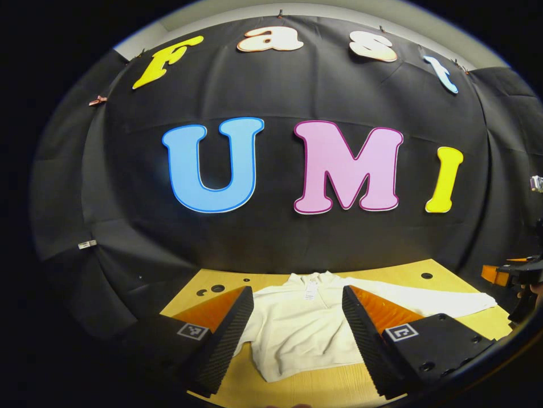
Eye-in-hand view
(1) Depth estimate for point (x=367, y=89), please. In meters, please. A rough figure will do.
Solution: 0.41 meters
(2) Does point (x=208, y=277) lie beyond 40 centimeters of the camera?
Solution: yes
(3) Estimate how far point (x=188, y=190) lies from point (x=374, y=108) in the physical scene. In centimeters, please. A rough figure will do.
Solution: 66 centimeters
